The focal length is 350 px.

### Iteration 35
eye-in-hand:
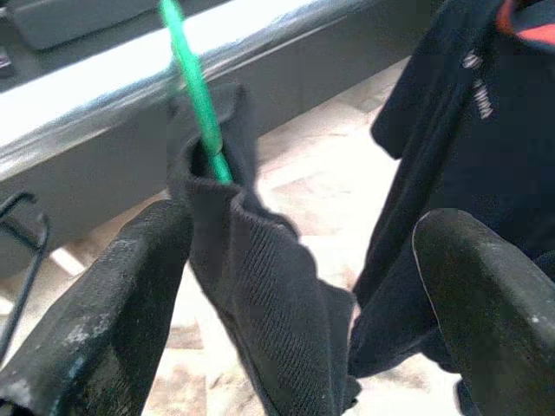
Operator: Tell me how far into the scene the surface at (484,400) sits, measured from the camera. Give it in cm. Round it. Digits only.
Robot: 7
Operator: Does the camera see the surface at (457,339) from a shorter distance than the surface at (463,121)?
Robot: Yes.
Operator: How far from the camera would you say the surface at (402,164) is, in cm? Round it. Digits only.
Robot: 49

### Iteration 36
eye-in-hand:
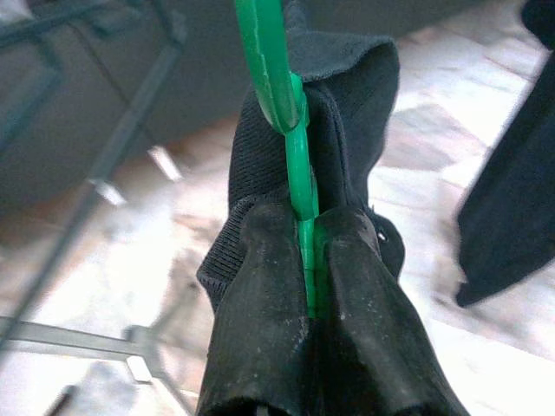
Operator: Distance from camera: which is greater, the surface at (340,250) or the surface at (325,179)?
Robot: surface at (325,179)
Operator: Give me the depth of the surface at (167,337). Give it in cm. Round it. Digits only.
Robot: 83
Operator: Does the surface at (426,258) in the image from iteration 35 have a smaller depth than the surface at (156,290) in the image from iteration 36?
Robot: Yes.
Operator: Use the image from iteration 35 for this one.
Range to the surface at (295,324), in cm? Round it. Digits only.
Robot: 11
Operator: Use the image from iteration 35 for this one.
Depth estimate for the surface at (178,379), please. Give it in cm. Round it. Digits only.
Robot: 85
